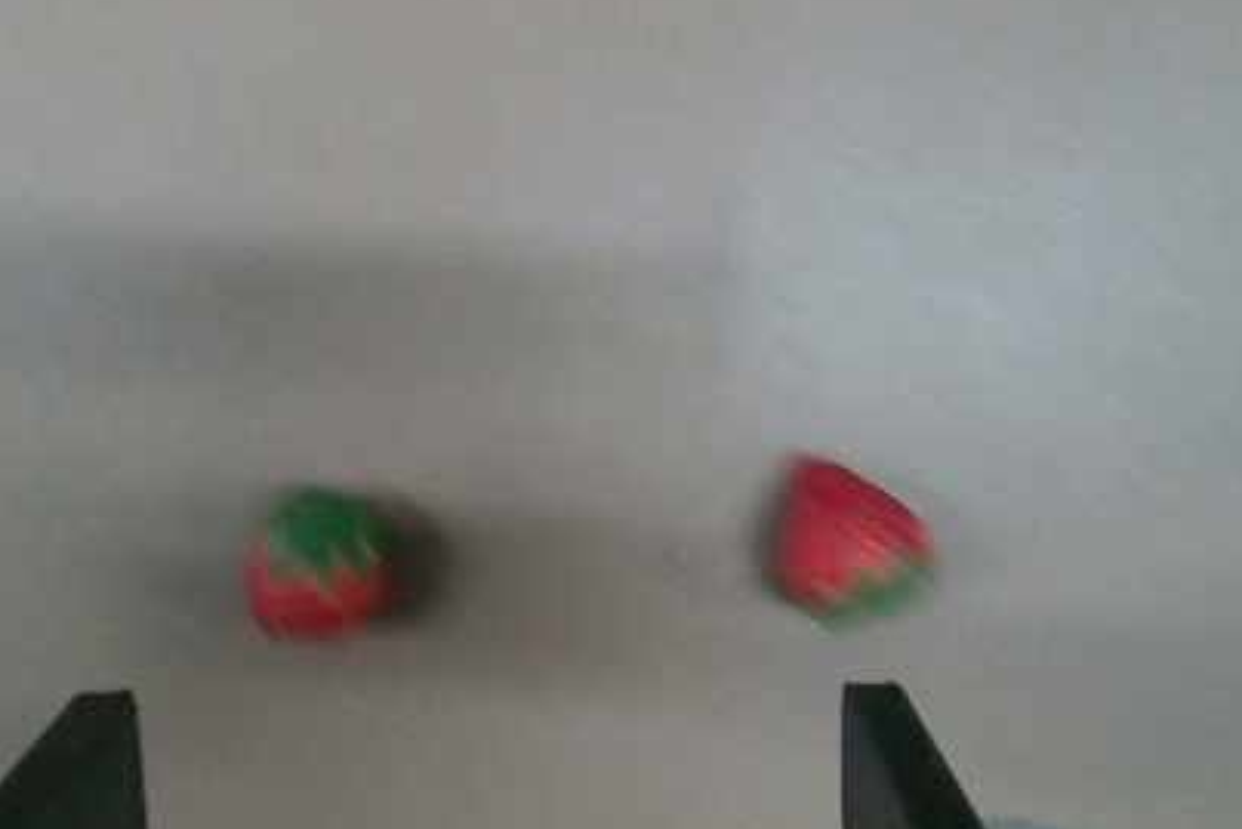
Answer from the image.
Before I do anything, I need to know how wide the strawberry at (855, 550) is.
It's about 3.1 cm across.
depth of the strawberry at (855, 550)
Depth: 25.1 cm.
